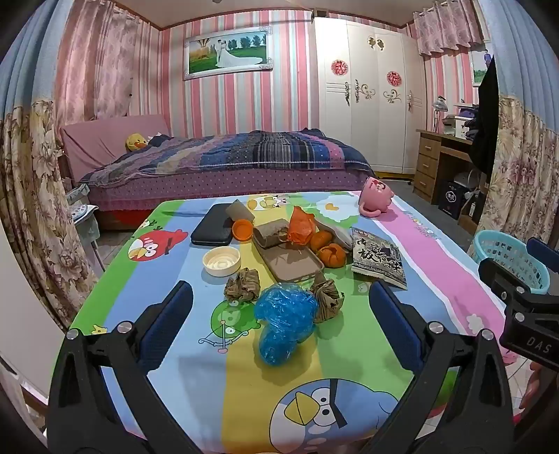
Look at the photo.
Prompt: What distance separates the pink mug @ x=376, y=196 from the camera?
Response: About 46.6cm

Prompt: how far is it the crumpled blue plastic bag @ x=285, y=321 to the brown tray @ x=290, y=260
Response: About 15.1cm

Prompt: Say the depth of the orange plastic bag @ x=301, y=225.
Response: About 37.0cm

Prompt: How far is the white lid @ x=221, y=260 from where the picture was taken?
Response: About 33.2cm

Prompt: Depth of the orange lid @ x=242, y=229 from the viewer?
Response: About 40.5cm

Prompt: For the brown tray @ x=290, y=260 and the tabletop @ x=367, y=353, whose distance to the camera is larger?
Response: The brown tray

